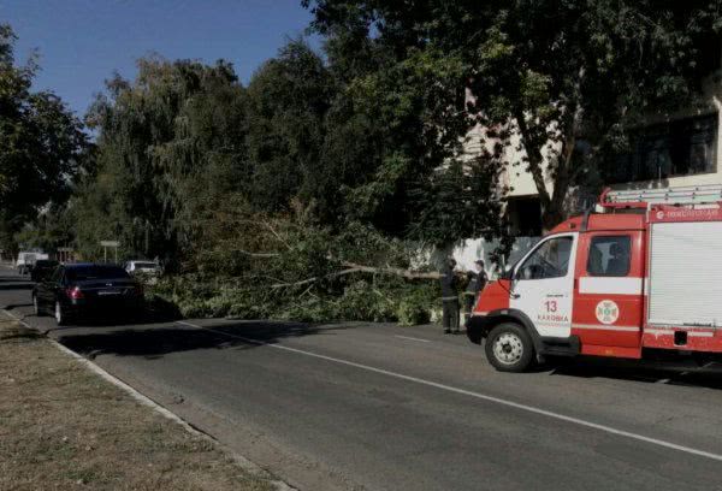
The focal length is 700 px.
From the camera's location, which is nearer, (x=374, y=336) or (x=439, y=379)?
(x=439, y=379)

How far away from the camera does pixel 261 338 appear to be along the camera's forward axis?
49.5 feet

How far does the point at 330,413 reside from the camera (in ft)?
26.2

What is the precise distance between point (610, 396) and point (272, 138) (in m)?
21.6

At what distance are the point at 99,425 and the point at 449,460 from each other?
3.46 meters

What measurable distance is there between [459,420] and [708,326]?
391cm

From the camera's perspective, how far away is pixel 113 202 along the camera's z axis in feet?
134

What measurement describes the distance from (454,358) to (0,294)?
25.7 m

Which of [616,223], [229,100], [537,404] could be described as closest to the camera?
[537,404]

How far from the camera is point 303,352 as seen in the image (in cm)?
1303

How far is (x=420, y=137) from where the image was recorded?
18.4m

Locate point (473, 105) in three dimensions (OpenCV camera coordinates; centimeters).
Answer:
(278, -346, 1720)

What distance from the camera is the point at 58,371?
33.1 ft

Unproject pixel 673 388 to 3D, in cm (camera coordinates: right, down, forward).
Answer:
(442, 202, 987)

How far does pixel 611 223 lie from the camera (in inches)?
400

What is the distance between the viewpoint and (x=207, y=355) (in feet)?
41.2

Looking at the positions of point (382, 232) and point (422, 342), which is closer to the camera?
point (422, 342)

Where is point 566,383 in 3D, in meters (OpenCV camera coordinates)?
(2.95, 1.98, 10.03)

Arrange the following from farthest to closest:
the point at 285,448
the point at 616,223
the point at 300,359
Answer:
the point at 300,359, the point at 616,223, the point at 285,448

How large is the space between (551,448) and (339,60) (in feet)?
61.2

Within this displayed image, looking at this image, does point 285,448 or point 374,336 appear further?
point 374,336

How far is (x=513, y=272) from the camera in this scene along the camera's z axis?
1098cm

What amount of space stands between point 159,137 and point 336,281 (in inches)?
778
